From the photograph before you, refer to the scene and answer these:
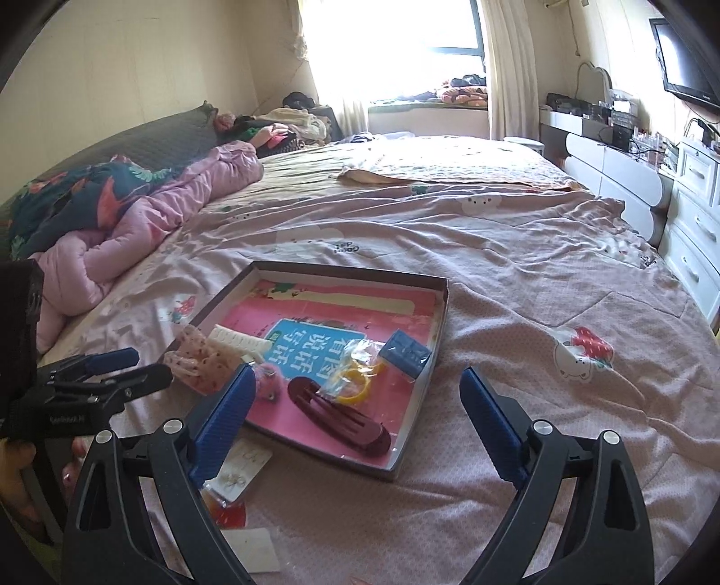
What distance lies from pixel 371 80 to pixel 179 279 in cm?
281.8

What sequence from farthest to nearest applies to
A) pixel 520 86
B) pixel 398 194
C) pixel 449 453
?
pixel 520 86, pixel 398 194, pixel 449 453

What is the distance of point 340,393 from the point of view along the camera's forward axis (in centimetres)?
24.0

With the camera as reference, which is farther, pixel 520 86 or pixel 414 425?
pixel 520 86

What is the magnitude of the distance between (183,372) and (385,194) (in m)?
0.562

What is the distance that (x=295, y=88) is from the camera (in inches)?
87.19

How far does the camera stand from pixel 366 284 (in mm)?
365

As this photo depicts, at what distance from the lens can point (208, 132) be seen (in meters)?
1.652

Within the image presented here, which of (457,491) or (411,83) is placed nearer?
(457,491)

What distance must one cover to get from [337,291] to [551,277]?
1.014 feet

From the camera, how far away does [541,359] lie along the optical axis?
23.0cm

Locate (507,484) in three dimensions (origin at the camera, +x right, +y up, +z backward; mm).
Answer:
(112, -141, -147)

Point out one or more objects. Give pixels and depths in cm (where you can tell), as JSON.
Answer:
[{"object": "bed sheet", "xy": [518, 252], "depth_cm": 38.3}, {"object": "bag", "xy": [356, 383], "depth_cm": 24.4}, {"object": "pink quilt", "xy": [149, 216], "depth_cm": 68.1}, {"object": "blue box", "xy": [407, 353], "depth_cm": 24.7}, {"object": "shallow cardboard tray", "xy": [443, 306]}, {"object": "maroon hair clip", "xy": [342, 416], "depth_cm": 22.7}]

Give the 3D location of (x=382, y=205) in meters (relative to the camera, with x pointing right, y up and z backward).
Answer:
(0.054, 0.194, -0.575)

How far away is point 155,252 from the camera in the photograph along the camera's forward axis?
71.1 centimetres

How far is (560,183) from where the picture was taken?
25.06 inches

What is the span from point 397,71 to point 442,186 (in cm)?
251.0

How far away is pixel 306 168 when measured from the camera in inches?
45.34
